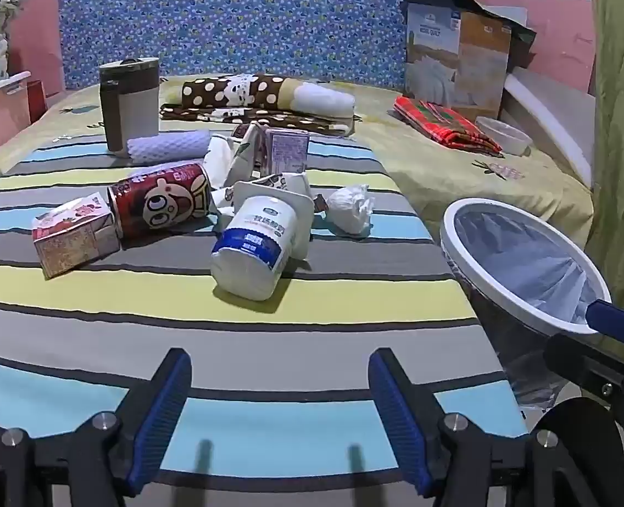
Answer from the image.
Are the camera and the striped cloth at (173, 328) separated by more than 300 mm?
No

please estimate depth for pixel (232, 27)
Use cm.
Pixel (232, 27) sits about 120.8 cm away.

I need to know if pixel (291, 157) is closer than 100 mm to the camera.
No

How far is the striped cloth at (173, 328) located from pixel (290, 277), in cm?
roughly 9.5 cm

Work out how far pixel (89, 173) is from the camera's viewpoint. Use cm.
35.9 cm.

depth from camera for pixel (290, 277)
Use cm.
The depth is 25.3 cm.

